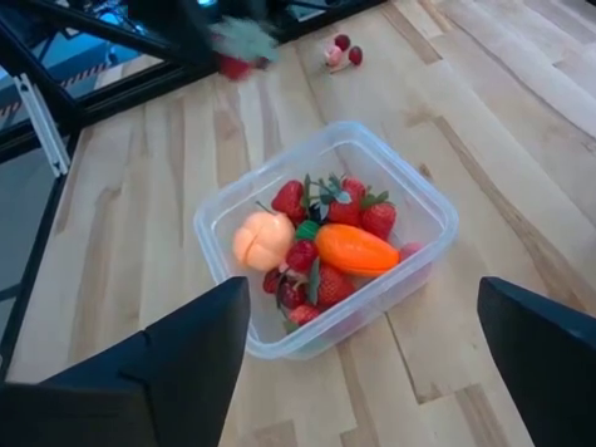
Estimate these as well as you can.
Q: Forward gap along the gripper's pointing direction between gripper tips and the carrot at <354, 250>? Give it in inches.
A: 7.7 in along the approach axis.
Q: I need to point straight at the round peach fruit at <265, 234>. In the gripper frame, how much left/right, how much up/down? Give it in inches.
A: It's 2.8 in left and 2.8 in down.
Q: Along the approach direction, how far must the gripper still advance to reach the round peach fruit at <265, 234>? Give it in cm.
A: Approximately 22.2 cm.
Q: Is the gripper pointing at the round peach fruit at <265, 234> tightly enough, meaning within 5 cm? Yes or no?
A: No.
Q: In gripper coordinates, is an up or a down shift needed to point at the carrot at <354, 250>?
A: It's down in the gripper's frame.
